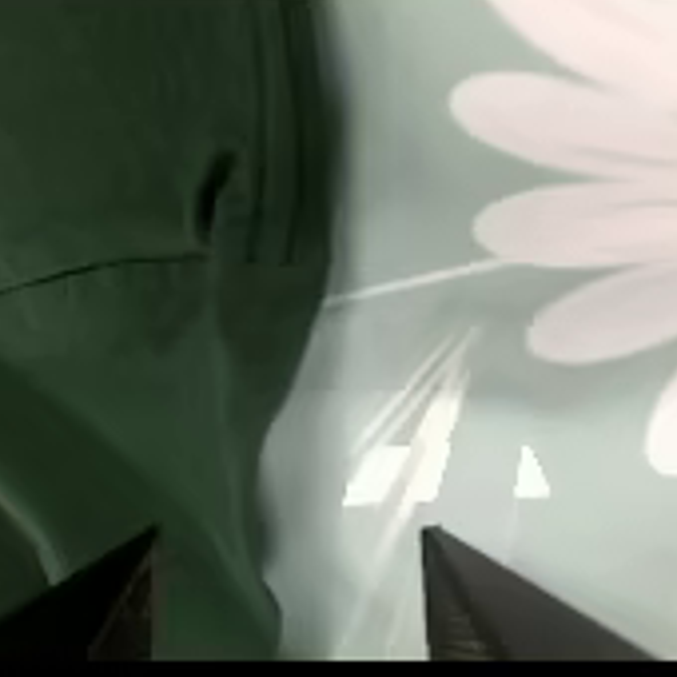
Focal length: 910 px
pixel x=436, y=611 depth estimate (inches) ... 7.3
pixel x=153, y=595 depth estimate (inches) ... 7.1
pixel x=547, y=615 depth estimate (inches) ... 5.8
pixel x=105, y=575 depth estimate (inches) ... 6.3
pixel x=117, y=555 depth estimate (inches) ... 6.7
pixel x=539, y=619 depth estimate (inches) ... 5.7
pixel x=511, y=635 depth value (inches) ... 5.7
